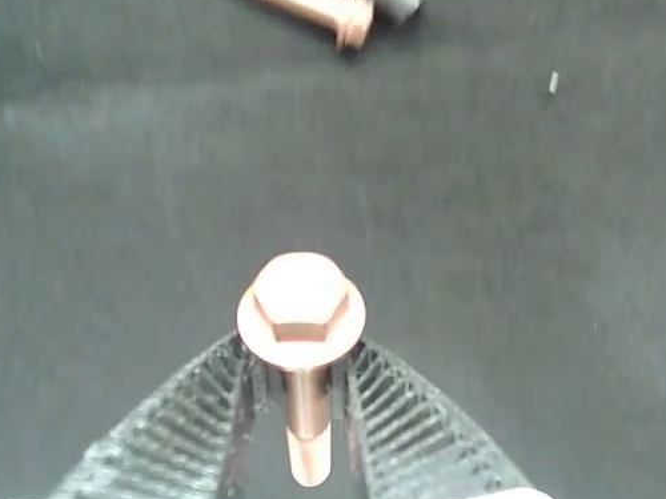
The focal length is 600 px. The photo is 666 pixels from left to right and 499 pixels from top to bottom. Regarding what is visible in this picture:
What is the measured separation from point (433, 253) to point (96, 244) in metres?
0.137

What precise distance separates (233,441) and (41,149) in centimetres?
19.0

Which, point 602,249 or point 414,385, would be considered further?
point 602,249

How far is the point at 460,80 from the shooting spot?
0.791ft

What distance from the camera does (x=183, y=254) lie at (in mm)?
248

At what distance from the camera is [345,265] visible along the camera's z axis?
250mm

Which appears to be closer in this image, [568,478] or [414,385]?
[414,385]

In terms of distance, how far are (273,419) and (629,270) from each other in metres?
0.163

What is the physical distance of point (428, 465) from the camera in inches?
3.47

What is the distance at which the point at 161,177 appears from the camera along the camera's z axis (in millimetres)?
244

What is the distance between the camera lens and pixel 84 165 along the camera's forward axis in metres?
0.243

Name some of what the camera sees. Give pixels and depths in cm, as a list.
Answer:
- copper hex-head bolt (301, 320): 10.3 cm

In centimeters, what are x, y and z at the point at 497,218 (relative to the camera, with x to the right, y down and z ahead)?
(6.8, -1.3, 24.9)

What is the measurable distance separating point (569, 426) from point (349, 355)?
0.614 feet

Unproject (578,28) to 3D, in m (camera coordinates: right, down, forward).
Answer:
(0.098, -0.088, 0.239)

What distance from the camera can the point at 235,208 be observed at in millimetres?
246

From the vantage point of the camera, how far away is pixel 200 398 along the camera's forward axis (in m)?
0.100
